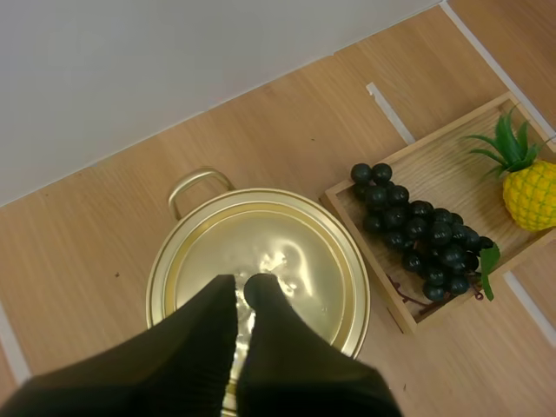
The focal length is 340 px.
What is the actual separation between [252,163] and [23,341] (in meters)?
0.272

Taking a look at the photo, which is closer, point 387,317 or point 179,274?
point 179,274

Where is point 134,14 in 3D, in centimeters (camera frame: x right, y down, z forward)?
(-10.1, -13.0, 22.5)

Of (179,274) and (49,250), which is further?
(49,250)

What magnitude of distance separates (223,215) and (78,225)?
0.543 ft

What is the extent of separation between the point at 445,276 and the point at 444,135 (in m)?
0.162

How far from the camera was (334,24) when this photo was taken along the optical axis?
0.366 metres

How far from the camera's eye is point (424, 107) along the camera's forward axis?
406 millimetres

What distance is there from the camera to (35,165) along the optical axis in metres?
0.308

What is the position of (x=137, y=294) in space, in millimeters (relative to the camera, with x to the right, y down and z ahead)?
(-141, 83, 323)

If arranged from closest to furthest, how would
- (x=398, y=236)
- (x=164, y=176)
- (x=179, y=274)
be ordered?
(x=179, y=274) < (x=398, y=236) < (x=164, y=176)

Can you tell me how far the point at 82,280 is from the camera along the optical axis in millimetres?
321

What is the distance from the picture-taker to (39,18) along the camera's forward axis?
19.6 cm

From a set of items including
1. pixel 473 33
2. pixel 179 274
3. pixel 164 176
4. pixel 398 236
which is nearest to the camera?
pixel 179 274

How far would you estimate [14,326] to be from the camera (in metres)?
0.306

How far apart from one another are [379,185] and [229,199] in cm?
15.5

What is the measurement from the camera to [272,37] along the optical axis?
331mm

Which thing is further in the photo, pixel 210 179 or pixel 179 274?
pixel 210 179

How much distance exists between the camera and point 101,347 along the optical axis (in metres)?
0.308

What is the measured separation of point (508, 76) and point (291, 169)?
314 millimetres

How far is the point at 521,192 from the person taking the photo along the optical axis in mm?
332

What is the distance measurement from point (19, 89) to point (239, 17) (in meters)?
0.172

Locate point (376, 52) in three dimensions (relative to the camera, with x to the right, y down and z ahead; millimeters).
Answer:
(116, -195, 421)
